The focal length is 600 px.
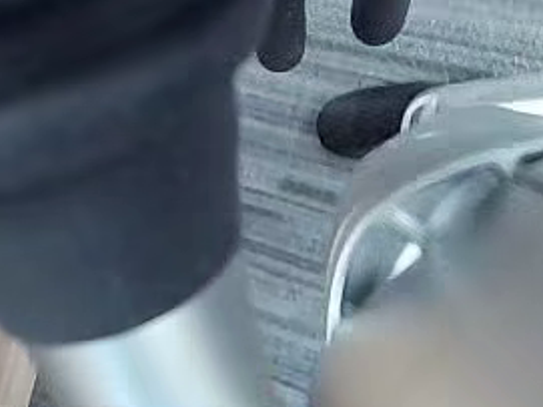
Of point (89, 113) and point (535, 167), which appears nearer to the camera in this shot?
point (89, 113)

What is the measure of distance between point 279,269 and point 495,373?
52.4 cm

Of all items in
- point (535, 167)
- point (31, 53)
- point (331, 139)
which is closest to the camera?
point (31, 53)

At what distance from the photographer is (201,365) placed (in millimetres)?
67

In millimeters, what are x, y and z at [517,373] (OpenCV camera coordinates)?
(35, 24, 94)

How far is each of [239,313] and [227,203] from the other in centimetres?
1.3

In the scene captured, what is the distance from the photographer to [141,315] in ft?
0.198

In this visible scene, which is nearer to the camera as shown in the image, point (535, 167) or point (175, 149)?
point (175, 149)

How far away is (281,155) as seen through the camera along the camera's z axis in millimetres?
614

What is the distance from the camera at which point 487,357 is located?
97 mm

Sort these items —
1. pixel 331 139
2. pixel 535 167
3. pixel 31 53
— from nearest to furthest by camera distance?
pixel 31 53
pixel 535 167
pixel 331 139

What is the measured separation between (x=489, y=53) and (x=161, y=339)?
56.9cm

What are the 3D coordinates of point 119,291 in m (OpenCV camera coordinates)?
(-0.015, 0.009, 0.058)

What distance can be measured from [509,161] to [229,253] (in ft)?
0.285

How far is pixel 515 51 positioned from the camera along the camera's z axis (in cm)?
57.1

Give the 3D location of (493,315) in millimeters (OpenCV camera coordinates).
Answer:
(34, 18, 103)

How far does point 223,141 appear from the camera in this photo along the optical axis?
62 millimetres

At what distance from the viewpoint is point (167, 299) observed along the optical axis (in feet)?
0.201

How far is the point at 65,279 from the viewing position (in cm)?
5.6

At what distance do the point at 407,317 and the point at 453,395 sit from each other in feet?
0.049

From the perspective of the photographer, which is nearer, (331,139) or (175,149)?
(175,149)

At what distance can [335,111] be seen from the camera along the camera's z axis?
1.918 feet
